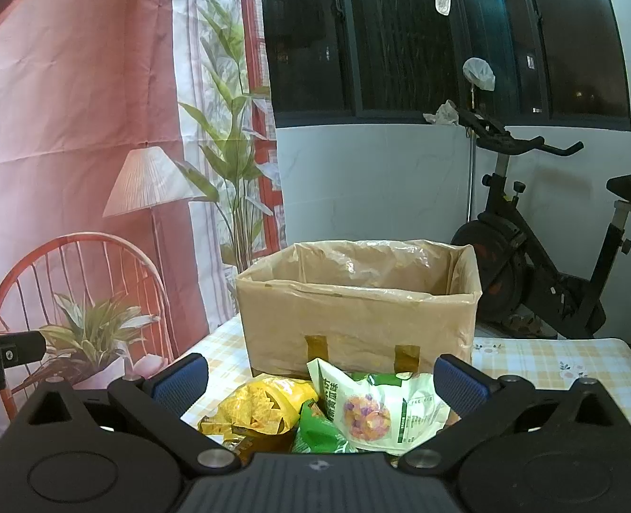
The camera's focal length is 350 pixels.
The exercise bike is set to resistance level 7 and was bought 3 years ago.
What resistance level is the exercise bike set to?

Level 7

Can you tell if pixel (557, 124) is more than 3000 mm away from the camera? Answer in JSON.

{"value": false}

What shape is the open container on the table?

It is a rectangular box with an open top.

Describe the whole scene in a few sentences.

A black gripper reaches toward a table with a checked cloth, where several snack bags lie in front of an open brown box. Behind the table are a pink printed curtain on the left and a black exercise bike on the right. Dark windows run along the upper part of the wall.

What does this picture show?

It shows a gripper's view of colourful snack packets beside an open box on a table, with home furnishings and equipment behind.

Judge whether the green foil packet at pixel (318, 427) lies more than 460 mm away from the camera. Answer in JSON.

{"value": false}

How far does pixel (248, 183) sit from the yellow chip bag at pixel (261, 405), in mm? Answer in JSON.

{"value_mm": 691}

How do the yellow chip bag at pixel (261, 405) and the exercise bike at pixel (526, 234) compare, which is closer to the camera? Answer in JSON.

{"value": "yellow chip bag"}

